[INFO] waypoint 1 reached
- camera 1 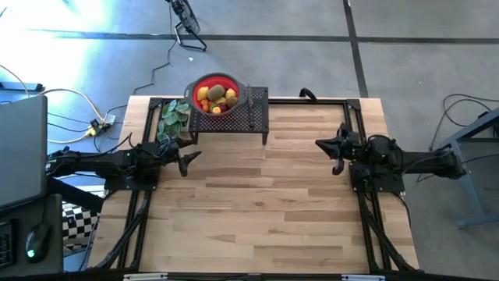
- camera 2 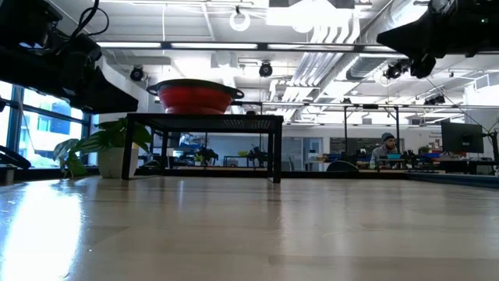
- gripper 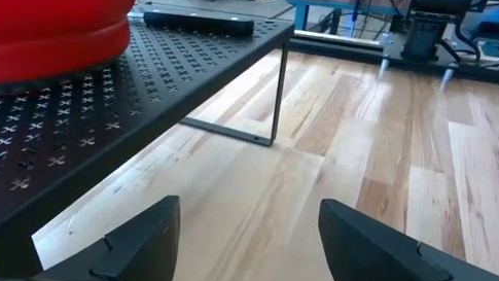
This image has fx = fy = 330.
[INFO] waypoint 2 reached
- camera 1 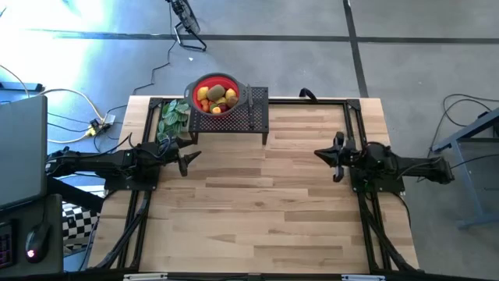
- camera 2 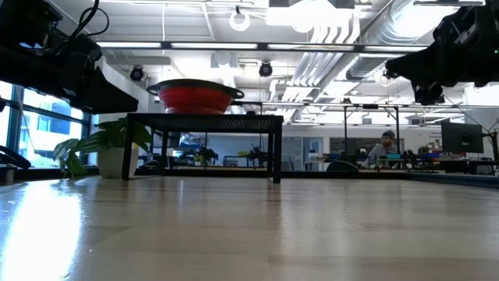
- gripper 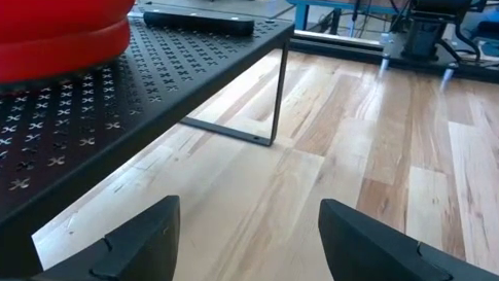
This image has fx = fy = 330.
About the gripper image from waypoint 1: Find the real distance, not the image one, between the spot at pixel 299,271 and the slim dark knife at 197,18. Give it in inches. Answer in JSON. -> {"estimate_in": 9.3}
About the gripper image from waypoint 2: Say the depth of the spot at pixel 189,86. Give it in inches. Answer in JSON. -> {"estimate_in": 7.8}
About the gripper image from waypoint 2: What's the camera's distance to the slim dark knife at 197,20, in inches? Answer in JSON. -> {"estimate_in": 12.2}
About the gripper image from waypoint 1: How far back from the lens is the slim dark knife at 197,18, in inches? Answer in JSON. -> {"estimate_in": 12.2}
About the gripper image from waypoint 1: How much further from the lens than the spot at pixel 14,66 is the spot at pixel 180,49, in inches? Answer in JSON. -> {"estimate_in": 4.0}
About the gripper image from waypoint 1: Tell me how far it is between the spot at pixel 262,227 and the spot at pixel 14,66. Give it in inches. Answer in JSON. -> {"estimate_in": 8.5}
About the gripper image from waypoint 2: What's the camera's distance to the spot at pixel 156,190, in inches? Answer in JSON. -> {"estimate_in": 12.8}
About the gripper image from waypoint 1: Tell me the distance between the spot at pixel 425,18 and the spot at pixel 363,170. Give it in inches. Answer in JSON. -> {"estimate_in": 15.5}
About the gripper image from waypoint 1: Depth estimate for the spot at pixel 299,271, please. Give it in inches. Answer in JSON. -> {"estimate_in": 10.0}
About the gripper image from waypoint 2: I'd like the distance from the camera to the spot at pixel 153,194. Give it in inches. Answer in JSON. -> {"estimate_in": 12.5}
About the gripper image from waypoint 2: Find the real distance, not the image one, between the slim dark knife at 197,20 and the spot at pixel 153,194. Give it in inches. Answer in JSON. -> {"estimate_in": 6.7}
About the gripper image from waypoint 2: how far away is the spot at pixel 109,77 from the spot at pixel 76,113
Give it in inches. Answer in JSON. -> {"estimate_in": 2.0}
